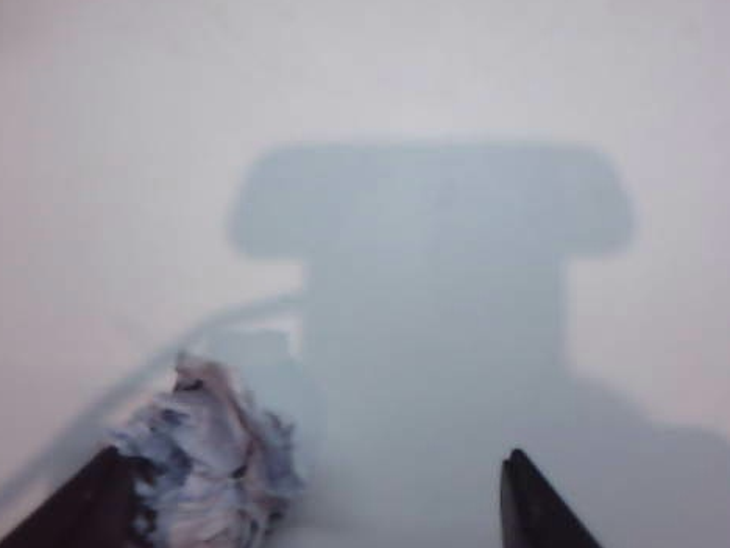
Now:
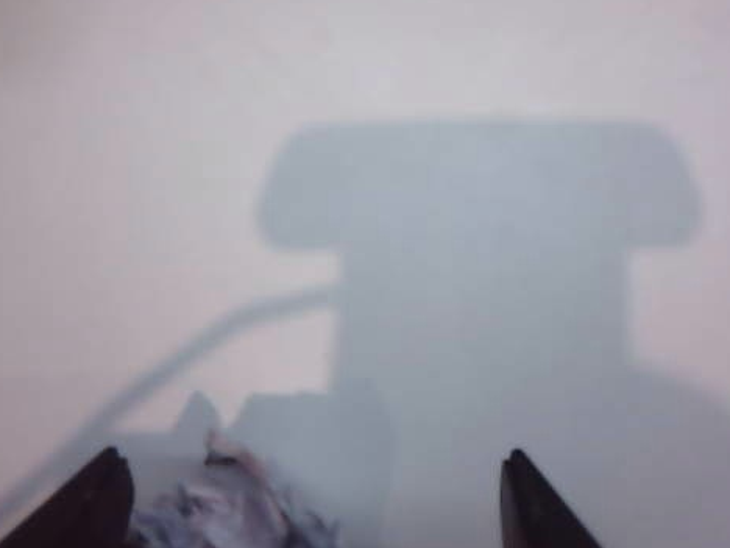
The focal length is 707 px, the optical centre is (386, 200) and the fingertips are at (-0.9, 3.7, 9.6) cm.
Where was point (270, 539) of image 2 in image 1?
[232, 448]
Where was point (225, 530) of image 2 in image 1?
[191, 437]
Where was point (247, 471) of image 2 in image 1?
[212, 394]
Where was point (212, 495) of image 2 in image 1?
[180, 409]
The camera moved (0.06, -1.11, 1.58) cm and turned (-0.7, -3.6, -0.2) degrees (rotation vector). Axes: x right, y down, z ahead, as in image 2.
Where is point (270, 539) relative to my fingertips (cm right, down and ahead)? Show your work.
Match in image 1: (232, 448)
Lens distortion: small
Without the rotation = (232, 448) rotated by (0.7, 3.6, 0.2) degrees = (278, 435)
Shift in y = 435 - 539 = -104 px
Pixels from centre = 435 - 200 = 235 px
Depth = (focal length · move down - pixels from centre · move ahead) / shift = (707 · (-1.11) - 235 · 1.58) / (-104) = (-784.77 - 371.3) / (-104) = -1156.07 / (-104) = 11.1 cm
Right of the camera = (x - centre x) · depth / focal length = (270 - 386) · 11.1 / 707 = -1.8 cm
Down from the camera = (y - centre y) · depth / focal length = (539 - 200) · 11.1 / 707 = 5.3 cm
From the fingertips = (right, down, depth) - fingertips = (-1.8, 5.3, 11.1) - (-0.9, 3.7, 9.6) = (-0.9, 1.6, 1.5) cm
Between the fingers? no
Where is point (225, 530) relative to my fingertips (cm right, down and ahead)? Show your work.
Match in image 1: (191, 437)
Lens distortion: small
Without the rotation = (191, 437) rotated by (0.7, 3.6, 0.2) degrees = (238, 423)
Shift in y = 423 - 530 = -107 px
Pixels from centre = 423 - 200 = 223 px
Depth = (focal length · move down - pixels from centre · move ahead) / shift = (707 · (-1.11) - 223 · 1.58) / (-107) = (-784.77 - 352.34) / (-107) = -1137.11 / (-107) = 10.6 cm
Right of the camera = (x - centre x) · depth / focal length = (225 - 386) · 10.6 / 707 = -2.4 cm
Down from the camera = (y - centre y) · depth / focal length = (530 - 200) · 10.6 / 707 = 4.9 cm
From the fingertips = (right, down, depth) - fingertips = (-2.4, 4.9, 10.6) - (-0.9, 3.7, 9.6) = (-1.5, 1.2, 1.0) cm
Between the fingers? maybe
